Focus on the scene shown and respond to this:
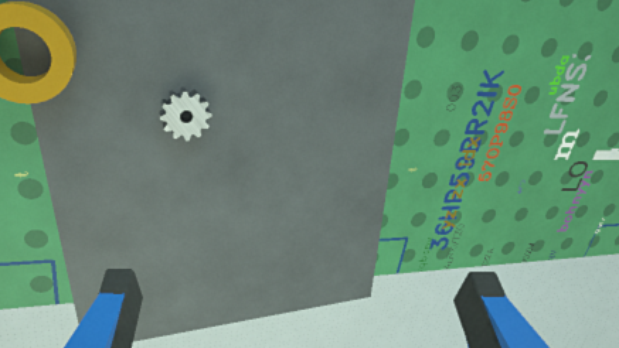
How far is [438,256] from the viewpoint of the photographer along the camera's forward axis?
18.24 inches

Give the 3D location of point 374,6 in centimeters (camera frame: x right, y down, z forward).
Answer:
(4.6, -12.0, 32.8)

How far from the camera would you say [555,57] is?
40.8cm

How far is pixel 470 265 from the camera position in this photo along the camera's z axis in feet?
1.595

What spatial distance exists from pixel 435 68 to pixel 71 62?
26.7 centimetres

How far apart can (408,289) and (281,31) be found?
1.567 metres

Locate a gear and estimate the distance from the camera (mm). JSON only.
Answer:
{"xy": [187, 122], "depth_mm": 300}

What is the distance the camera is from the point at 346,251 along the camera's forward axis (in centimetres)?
41.6

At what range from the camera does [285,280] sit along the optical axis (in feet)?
1.329

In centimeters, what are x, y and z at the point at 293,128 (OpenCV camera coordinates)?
(-1.2, -3.5, 34.4)

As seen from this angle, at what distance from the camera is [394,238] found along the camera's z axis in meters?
0.431

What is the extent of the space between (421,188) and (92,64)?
0.291 metres

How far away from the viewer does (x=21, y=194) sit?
11.40 inches

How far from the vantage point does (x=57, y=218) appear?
30.5 cm
